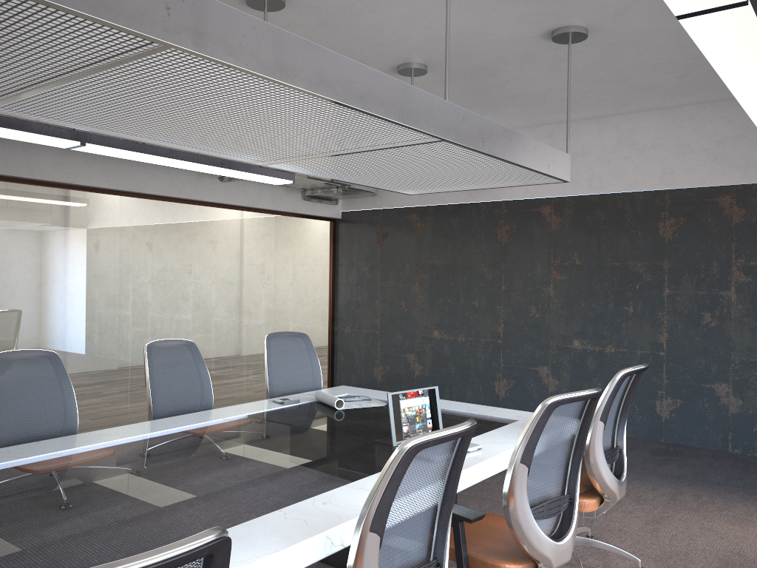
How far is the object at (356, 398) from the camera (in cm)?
451.4
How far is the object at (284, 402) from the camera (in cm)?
441.6
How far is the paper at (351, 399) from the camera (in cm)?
443.5
